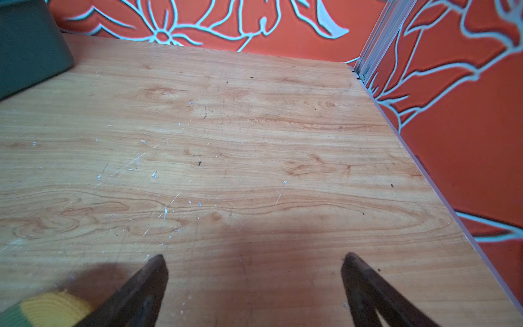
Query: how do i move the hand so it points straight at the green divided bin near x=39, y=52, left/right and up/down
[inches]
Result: 11.1 inches left and 3.8 inches up should do it.
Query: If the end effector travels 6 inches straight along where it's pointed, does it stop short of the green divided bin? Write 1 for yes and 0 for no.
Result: 1
